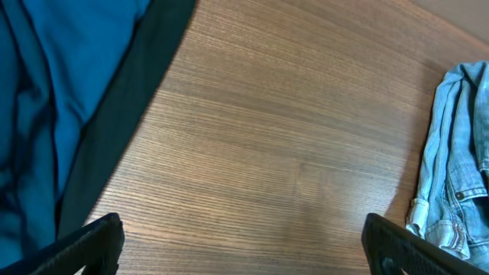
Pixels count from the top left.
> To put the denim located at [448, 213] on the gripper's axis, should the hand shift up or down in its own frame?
down
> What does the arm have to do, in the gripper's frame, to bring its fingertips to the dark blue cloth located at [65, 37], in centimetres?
14.6 left, 5.8 up, 14.4 forward
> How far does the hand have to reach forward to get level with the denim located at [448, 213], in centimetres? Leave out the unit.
15.5
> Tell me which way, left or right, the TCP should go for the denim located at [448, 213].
right
